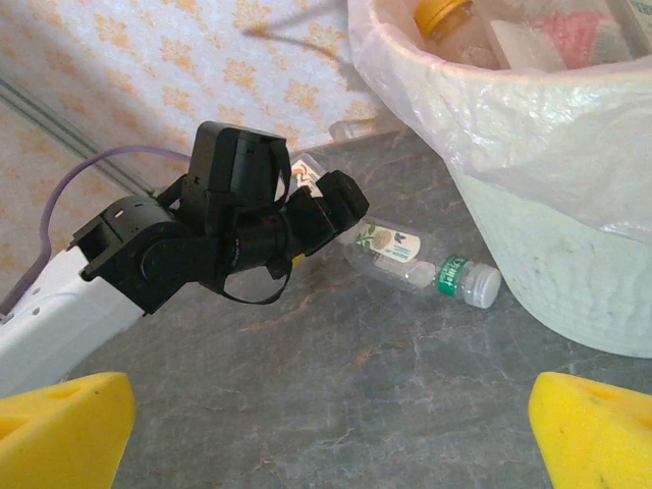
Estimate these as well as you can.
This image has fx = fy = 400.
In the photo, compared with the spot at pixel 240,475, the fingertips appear higher.
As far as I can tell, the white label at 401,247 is 40.8 centimetres from the camera.
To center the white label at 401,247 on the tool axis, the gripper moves 7.3 centimetres right and 11.1 centimetres down.
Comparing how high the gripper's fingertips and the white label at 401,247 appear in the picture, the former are lower.
